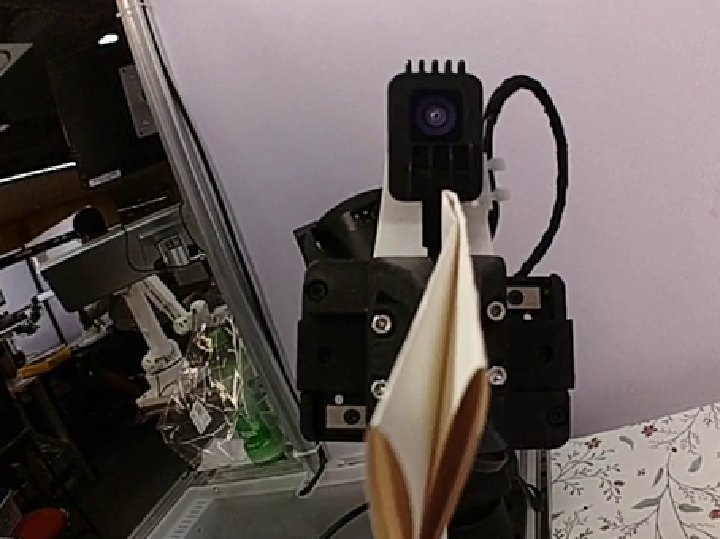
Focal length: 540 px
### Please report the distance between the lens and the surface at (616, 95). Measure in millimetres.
495 mm

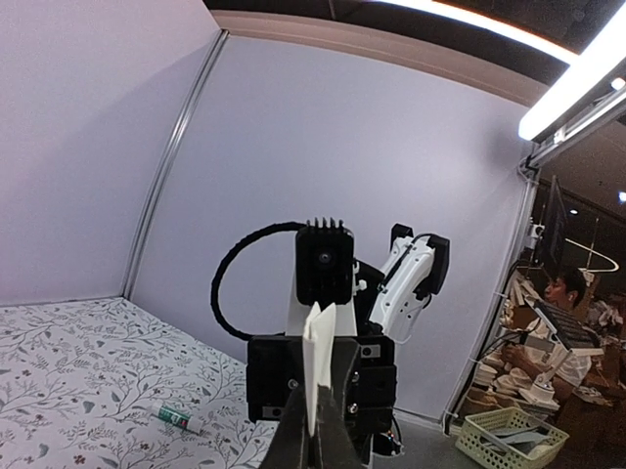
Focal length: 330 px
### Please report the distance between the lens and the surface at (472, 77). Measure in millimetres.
2255 mm

